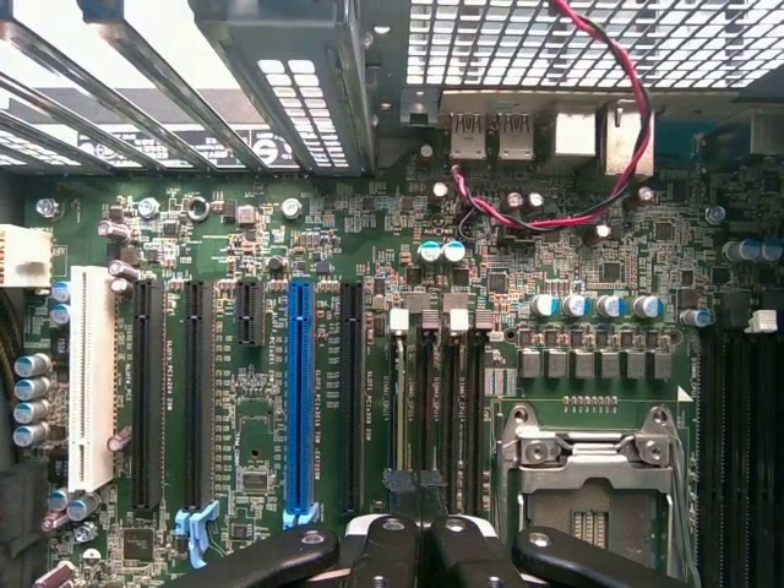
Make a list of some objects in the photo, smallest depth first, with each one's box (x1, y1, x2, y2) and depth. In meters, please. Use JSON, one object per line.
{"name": "white plastic connector", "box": [745, 310, 778, 333], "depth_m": 0.175}
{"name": "silver cylindrical capacitor", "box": [97, 219, 131, 243], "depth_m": 0.184}
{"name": "silver cylindrical capacitor", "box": [108, 260, 143, 282], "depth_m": 0.184}
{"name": "silver cylindrical capacitor", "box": [107, 425, 132, 452], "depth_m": 0.185}
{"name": "white PCI slot", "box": [67, 266, 115, 491], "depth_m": 0.185}
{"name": "blue PCIe slot", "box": [283, 279, 320, 528], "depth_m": 0.185}
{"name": "silver cylindrical capacitor", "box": [722, 239, 762, 262], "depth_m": 0.186}
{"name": "black RAM slot", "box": [235, 279, 265, 347], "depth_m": 0.186}
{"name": "black PCIe slot", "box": [131, 279, 164, 512], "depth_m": 0.187}
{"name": "silver cylindrical capacitor", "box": [12, 421, 50, 448], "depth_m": 0.187}
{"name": "silver cylindrical capacitor", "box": [13, 399, 50, 425], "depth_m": 0.187}
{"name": "silver cylindrical capacitor", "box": [13, 376, 51, 402], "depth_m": 0.187}
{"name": "black PCIe slot", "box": [184, 282, 214, 510], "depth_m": 0.187}
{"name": "silver cylindrical capacitor", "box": [66, 492, 100, 522], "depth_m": 0.187}
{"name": "silver cylindrical capacitor", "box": [48, 488, 74, 512], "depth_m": 0.188}
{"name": "black PCIe slot", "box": [339, 283, 365, 513], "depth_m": 0.190}
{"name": "silver cylindrical capacitor", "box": [13, 353, 51, 379], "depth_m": 0.190}
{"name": "black PCIe slot", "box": [464, 331, 488, 516], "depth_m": 0.192}

